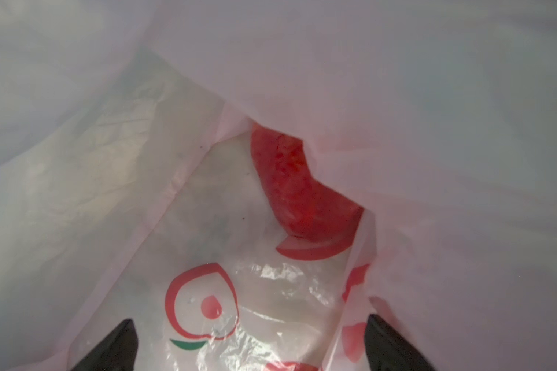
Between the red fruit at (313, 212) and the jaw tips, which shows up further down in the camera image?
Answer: The jaw tips are further down in the camera image.
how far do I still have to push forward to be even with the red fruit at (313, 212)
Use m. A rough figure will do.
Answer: 0.05 m or so.
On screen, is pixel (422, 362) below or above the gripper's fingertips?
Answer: Pixel (422, 362) appears below the gripper's fingertips in the frame.
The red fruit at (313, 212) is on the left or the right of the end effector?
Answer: From what I can see, right.
